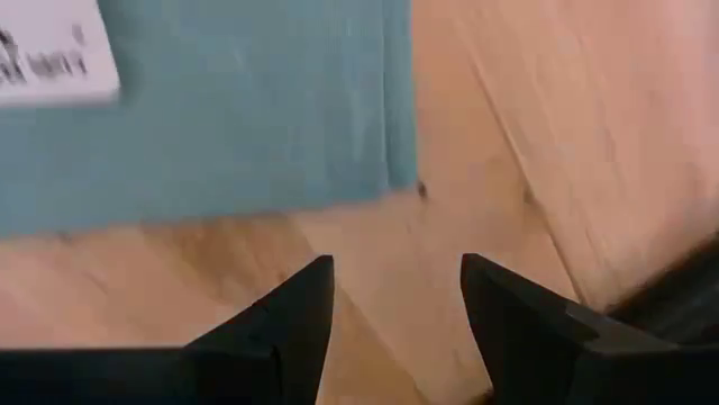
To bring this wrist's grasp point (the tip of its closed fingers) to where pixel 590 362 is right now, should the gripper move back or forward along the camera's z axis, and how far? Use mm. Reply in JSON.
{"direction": "back", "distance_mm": 55}

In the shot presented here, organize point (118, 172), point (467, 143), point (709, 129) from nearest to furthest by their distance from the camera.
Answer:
point (118, 172) → point (467, 143) → point (709, 129)

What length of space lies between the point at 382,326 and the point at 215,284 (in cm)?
7.0

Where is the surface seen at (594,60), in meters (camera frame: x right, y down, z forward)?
(0.092, -0.056, 0.141)

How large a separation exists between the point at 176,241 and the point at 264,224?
3.0 cm

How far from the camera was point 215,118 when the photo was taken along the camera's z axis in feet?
0.38

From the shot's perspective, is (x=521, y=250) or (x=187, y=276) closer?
(x=187, y=276)

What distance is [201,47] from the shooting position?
11.1cm

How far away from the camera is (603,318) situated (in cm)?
6.5

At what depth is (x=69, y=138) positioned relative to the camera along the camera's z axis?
4.32 inches

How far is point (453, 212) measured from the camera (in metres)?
0.15

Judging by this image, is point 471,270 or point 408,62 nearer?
point 471,270

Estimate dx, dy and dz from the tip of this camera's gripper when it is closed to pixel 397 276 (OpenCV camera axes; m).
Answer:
(0.005, 0.011, 0.040)

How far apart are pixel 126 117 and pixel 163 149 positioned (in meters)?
0.01

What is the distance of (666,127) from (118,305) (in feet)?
0.77

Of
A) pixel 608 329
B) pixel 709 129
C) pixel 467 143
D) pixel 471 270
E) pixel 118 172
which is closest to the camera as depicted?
pixel 608 329

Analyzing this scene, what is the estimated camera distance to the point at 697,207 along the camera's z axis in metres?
0.17

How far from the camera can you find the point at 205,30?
0.11 m

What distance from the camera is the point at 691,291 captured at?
17.4 cm

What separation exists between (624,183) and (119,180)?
201 mm

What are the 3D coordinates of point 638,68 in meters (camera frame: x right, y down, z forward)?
(0.113, -0.055, 0.146)

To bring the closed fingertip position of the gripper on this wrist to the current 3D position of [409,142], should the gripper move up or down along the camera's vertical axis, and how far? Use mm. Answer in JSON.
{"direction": "up", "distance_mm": 41}

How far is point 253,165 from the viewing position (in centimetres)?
12.4

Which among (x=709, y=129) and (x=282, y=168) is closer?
(x=282, y=168)

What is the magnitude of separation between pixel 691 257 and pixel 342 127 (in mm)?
192

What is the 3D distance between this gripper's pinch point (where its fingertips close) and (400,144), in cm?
4.7

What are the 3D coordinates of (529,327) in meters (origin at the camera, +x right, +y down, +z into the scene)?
(0.033, 0.024, 0.070)
